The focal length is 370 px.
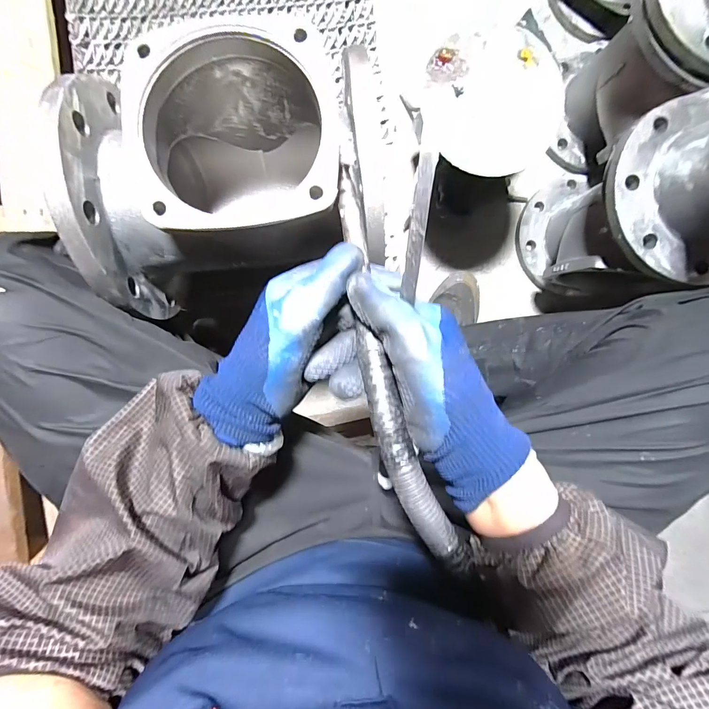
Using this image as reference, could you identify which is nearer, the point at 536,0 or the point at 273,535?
the point at 273,535

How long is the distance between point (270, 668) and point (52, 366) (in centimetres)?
24.9

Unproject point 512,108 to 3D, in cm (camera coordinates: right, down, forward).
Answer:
(18.8, -29.2, 44.5)

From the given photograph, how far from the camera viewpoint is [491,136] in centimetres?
44.7

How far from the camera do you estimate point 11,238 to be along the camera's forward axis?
0.924 feet

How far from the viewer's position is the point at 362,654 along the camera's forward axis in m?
0.200

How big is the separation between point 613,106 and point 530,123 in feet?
0.697

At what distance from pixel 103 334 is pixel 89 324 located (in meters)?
0.012

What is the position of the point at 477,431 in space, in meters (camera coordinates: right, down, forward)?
(0.072, 0.045, 0.218)

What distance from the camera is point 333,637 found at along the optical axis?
20.5cm

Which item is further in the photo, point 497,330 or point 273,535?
point 497,330

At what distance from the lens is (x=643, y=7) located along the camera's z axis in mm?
427

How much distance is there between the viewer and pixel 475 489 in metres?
0.236

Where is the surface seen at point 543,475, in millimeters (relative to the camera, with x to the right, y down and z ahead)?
(121, 78, 241)

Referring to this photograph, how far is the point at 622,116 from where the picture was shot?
544 mm

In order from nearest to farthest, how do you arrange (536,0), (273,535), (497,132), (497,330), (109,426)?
1. (109,426)
2. (273,535)
3. (497,132)
4. (497,330)
5. (536,0)

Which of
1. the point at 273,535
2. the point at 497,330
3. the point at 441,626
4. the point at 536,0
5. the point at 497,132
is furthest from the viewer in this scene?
the point at 536,0

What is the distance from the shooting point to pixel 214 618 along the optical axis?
0.214 meters

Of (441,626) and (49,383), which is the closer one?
(441,626)

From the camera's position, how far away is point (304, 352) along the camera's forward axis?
0.245 m

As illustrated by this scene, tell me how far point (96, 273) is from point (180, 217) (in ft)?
0.282

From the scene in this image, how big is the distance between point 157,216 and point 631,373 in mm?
402

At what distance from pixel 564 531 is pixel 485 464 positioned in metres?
0.066
